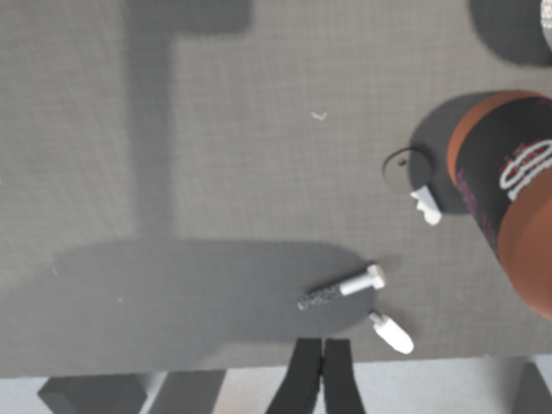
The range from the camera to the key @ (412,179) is 16.8 cm.
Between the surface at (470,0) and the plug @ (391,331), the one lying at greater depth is the plug @ (391,331).
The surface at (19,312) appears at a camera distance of 26.2 cm.
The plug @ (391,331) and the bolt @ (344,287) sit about 4.3 cm from each other.
